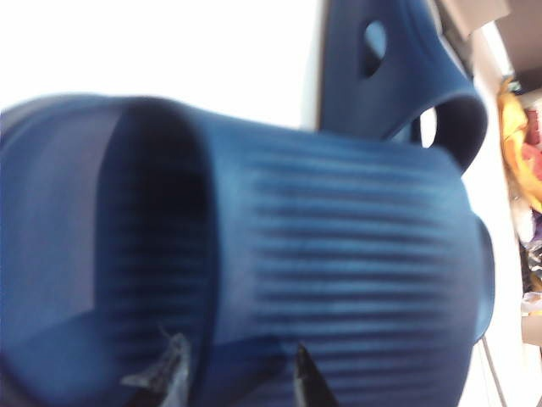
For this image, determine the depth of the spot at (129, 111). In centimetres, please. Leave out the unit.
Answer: 11.1
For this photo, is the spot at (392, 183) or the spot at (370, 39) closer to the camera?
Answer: spot at (392, 183)
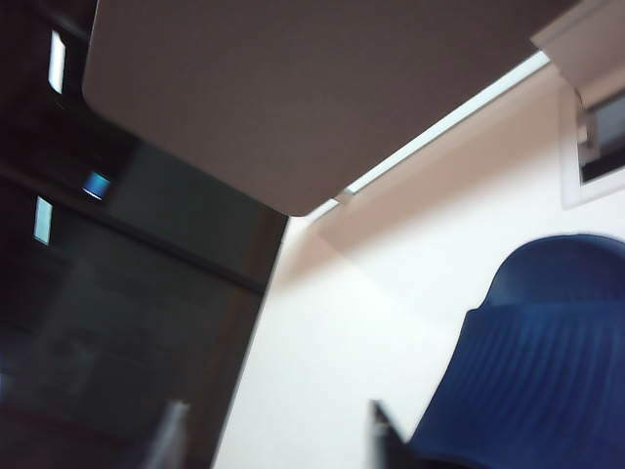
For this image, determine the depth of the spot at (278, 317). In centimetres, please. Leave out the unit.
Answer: 63.2
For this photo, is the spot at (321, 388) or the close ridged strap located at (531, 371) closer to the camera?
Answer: close ridged strap located at (531, 371)
